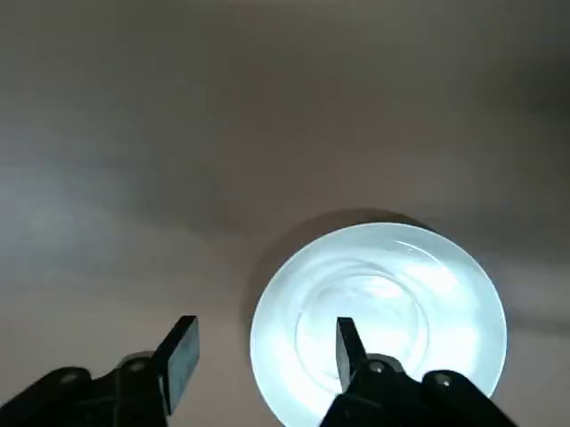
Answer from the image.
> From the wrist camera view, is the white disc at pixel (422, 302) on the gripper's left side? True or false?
false
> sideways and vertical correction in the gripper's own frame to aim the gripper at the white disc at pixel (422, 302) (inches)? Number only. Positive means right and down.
4, 1
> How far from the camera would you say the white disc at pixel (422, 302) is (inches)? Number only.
10
